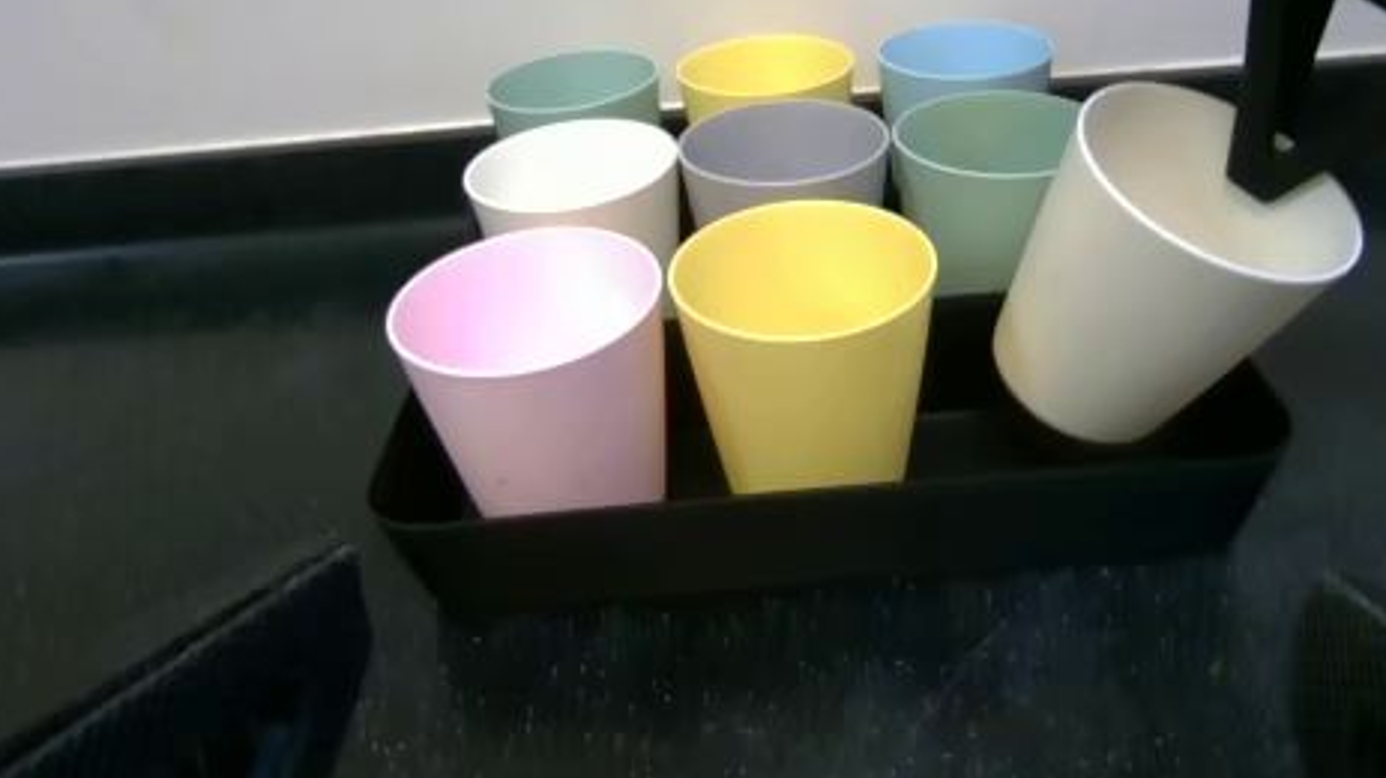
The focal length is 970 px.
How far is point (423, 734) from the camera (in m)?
0.254
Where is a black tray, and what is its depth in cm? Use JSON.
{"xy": [1019, 498], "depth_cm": 26.7}
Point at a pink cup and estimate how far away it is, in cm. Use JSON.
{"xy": [528, 318], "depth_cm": 30.1}
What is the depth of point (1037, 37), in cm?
42.0
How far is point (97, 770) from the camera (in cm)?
6.4
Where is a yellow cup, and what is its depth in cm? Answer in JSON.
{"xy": [806, 273], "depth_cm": 30.3}
